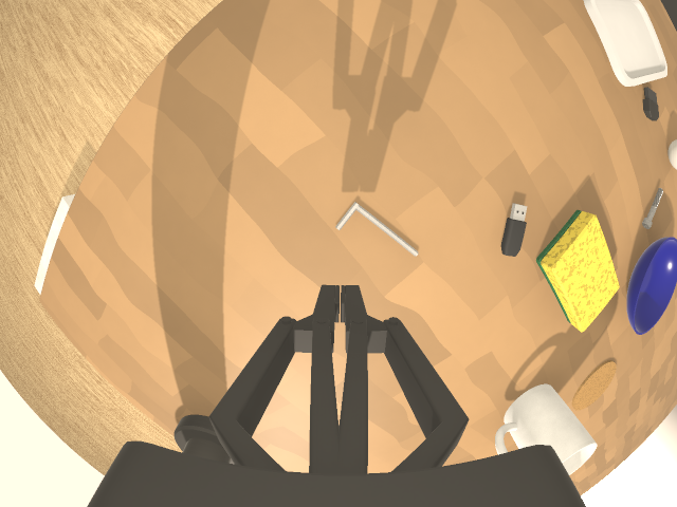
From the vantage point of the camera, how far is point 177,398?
24.8cm

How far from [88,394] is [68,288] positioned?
226.0 cm

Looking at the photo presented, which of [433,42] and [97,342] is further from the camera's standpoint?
[97,342]

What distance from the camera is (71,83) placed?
812 millimetres

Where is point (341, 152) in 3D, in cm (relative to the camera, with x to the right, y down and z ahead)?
(0.2, -6.6, 18.1)

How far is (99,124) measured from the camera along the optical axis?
898 mm

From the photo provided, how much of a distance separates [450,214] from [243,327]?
18.1 cm

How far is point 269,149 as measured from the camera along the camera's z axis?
179mm

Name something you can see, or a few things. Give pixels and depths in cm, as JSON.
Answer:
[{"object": "plug", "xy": [514, 230], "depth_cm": 18.8}, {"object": "bowl", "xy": [652, 284], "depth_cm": 21.3}, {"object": "hex key", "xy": [378, 224], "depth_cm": 19.2}, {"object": "bolt", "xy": [652, 210], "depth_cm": 18.2}, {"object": "sponge", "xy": [580, 269], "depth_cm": 18.1}, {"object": "mug", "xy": [547, 426], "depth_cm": 20.0}]

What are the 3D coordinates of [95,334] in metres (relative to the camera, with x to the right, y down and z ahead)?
(-0.263, 0.088, 0.225)

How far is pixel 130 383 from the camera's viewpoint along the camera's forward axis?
9.63 inches

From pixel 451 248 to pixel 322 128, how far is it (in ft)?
0.409

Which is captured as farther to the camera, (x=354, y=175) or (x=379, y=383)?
(x=379, y=383)

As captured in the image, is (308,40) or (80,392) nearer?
(308,40)

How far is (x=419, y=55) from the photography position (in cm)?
15.9

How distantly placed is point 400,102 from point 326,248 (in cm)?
11.3

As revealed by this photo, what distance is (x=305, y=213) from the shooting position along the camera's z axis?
0.192 m

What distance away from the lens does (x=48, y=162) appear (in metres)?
0.923
